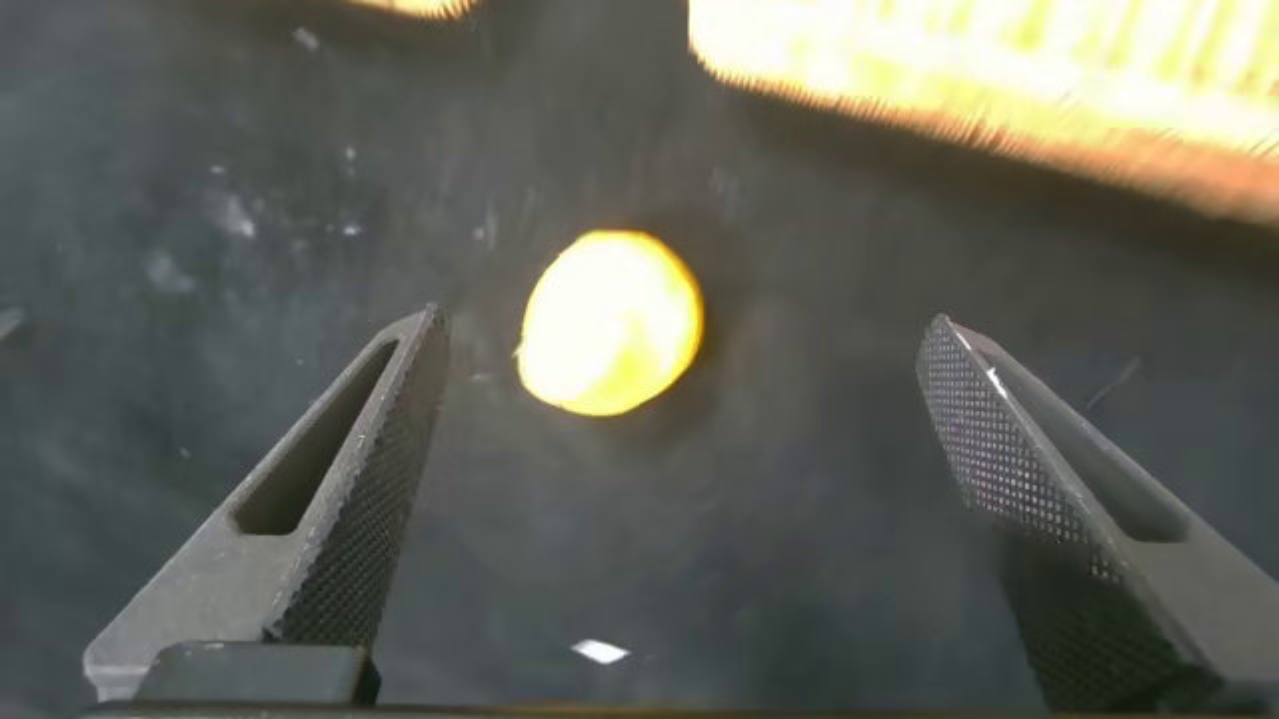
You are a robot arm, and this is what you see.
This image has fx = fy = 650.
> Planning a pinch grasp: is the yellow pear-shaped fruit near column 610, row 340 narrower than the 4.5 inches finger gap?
Yep.
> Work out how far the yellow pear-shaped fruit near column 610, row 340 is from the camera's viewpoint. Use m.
0.227
